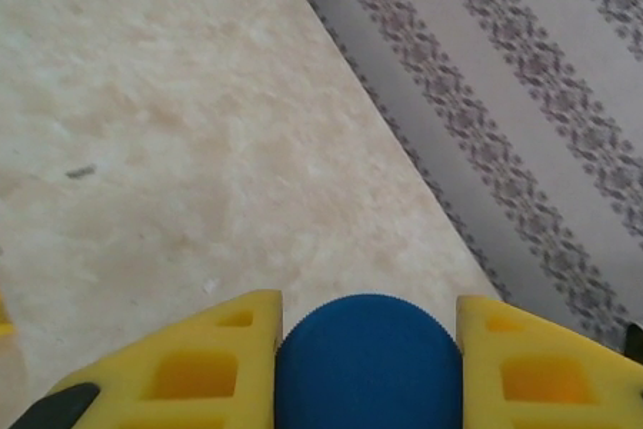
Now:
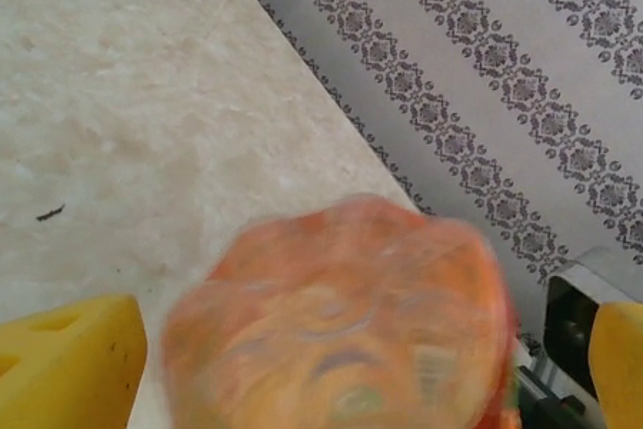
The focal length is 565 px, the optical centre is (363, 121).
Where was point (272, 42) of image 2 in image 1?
[313, 35]
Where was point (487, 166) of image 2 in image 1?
[522, 178]
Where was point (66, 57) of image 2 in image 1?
[111, 26]
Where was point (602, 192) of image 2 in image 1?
[640, 213]
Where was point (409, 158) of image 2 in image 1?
[441, 162]
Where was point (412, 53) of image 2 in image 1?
[452, 57]
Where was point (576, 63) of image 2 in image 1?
[622, 77]
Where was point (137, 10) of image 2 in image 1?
out of view
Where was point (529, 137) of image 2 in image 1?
[567, 151]
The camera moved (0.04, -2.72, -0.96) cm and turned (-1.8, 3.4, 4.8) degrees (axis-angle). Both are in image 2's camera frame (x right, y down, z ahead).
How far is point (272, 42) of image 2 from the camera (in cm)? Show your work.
Same point in image 1: (313, 35)
Lens distortion: small
Corrected for the turn = (313, 35) rotated by (1.8, -3.4, -4.8) degrees = (271, 22)
Disparity in y = 22 − 42 = -20 px
Pixels from centre = 22 − 121 = -99 px
Depth = (focal length × move down − pixels from centre × move ahead) ÷ disparity = (565 × (-2.72) − (-99) × (-0.96)) ÷ (-20) = (-1536.8 − 95.04) ÷ (-20) = -1631.84 ÷ (-20) = 81.6 cm
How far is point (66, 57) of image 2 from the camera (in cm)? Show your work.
Same point in image 1: (111, 26)
Lens distortion: small
Corrected for the turn = (111, 26) rotated by (1.8, -3.4, -4.8) degrees = (60, 28)
Disparity in y = 28 − 57 = -29 px
Pixels from centre = 28 − 121 = -93 px
Depth = (focal length × move down − pixels from centre × move ahead) ÷ disparity = (565 × (-2.72) − (-93) × (-0.96)) ÷ (-29) = (-1536.8 − 89.28) ÷ (-29) = -1626.08 ÷ (-29) = 56.1 cm
